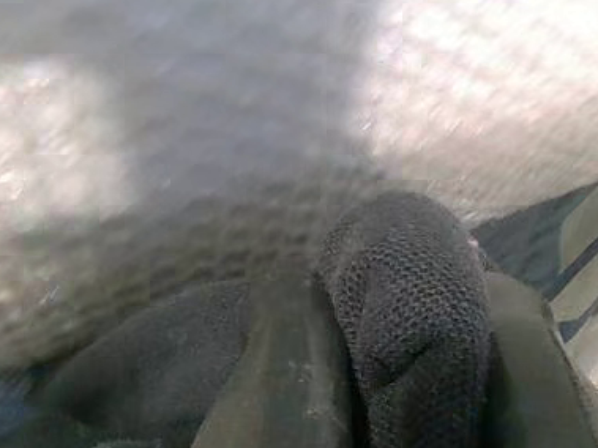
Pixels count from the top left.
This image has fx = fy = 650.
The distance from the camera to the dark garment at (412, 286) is 2.6 in.
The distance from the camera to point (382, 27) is 4.4 in.
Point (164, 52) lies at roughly 3.8 in from the camera.
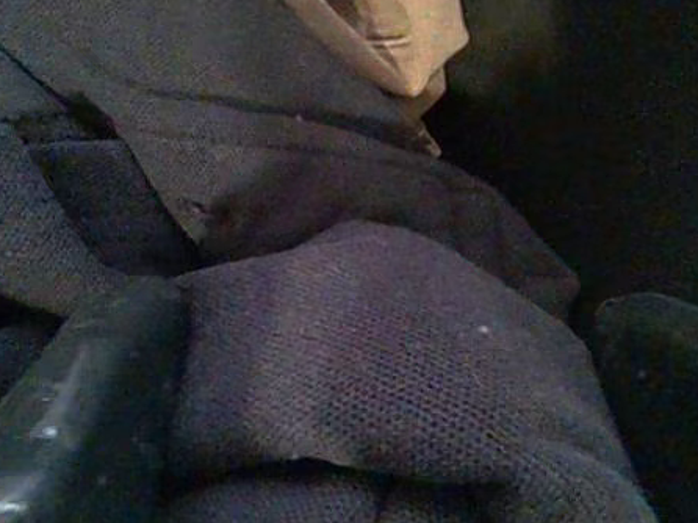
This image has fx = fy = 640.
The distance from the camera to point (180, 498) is 3.2 in.
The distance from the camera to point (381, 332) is 3.1 in.
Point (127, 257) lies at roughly 4.5 in from the camera.
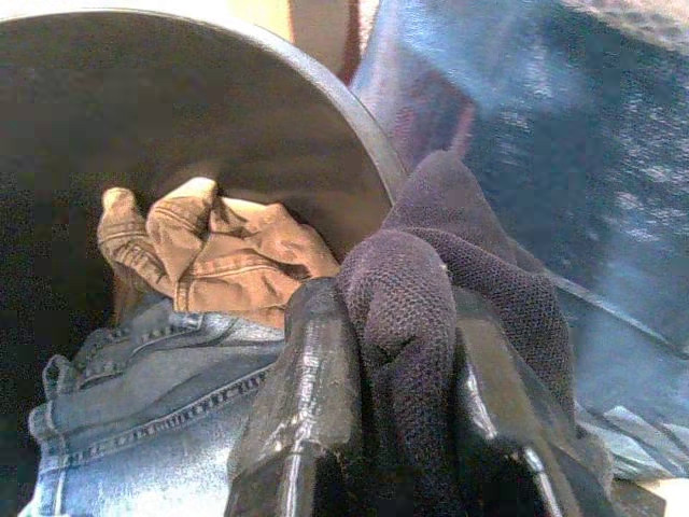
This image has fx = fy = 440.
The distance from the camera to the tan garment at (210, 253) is 12.0 in.
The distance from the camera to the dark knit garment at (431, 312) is 2.6 in.
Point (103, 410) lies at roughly 10.8 in from the camera.
